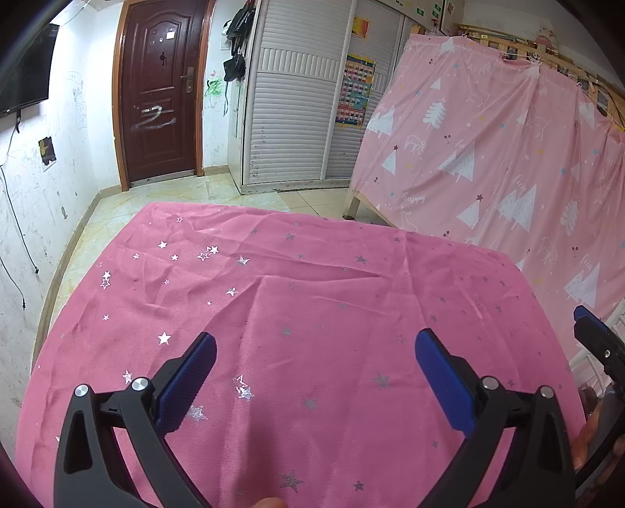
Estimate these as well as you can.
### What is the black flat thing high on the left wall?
A wall-mounted TV or screen.

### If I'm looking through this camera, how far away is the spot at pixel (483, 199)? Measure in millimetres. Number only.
909

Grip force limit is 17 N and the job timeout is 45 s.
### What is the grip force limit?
17 N

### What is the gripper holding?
The gripper isn't holding anything; its jaws are open and empty.

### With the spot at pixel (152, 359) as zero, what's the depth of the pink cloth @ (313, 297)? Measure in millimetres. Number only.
69

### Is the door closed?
Yes, the door is closed.

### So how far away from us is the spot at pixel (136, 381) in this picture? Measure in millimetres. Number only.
62

